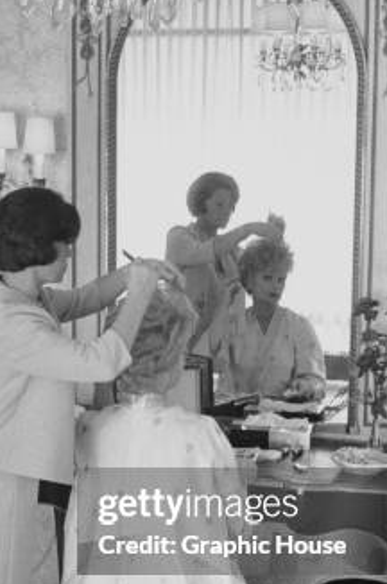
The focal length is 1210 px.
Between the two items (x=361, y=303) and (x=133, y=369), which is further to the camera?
(x=361, y=303)

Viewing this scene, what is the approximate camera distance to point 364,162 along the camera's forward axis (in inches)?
158

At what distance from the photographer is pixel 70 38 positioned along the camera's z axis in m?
4.25

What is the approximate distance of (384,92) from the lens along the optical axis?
13.1 feet

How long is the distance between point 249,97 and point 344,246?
1.91ft

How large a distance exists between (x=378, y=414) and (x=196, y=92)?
48.8 inches

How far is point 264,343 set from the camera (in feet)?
13.3

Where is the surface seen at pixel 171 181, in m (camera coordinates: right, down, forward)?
(-0.08, -0.37, 4.14)

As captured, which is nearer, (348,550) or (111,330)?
(111,330)

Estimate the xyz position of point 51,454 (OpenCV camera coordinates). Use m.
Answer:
(-0.36, 0.40, 3.01)

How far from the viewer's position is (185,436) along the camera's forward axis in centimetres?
294

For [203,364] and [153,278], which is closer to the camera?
[153,278]

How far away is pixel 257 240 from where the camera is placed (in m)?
4.06

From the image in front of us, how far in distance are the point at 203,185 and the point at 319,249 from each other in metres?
0.44

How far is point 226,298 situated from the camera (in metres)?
4.09

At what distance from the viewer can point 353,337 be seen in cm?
406

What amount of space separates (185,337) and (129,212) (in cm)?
110

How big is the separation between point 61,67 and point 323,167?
100cm

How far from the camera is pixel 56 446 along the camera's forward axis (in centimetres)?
302

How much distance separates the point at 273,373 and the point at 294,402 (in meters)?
0.12

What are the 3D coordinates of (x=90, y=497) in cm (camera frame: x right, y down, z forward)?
(-26, 53, 309)
